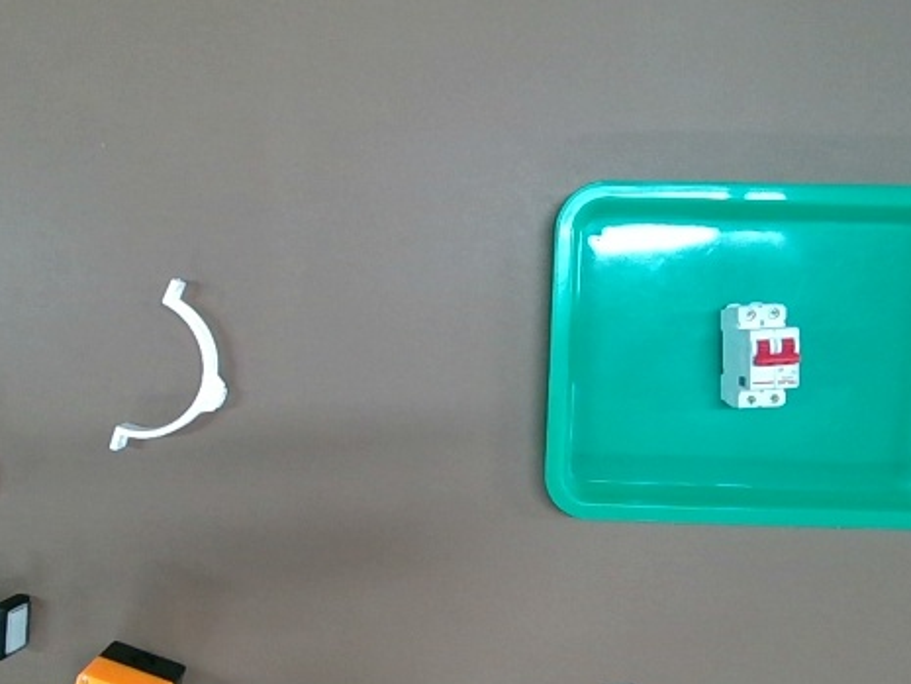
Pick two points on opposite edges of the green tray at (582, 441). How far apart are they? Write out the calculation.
Actual size ≈ 26.0 cm
Edges: (767, 524), (778, 185)
Size in the image = √((778 - 767)² + (524 - 185)²) = 339 px
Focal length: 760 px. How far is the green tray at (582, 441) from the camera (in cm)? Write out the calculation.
Distance from the camera = focal length × actual size / size in the image = 760 × 26.0 / 339 = 58.3 cm
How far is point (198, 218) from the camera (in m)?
0.614
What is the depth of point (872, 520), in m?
0.595
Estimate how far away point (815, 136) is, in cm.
57.8
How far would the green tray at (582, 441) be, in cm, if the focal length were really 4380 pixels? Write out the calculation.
Distance from the camera = focal length × actual size / size in the image = 4380 × 26.0 / 339 = 335.9 cm
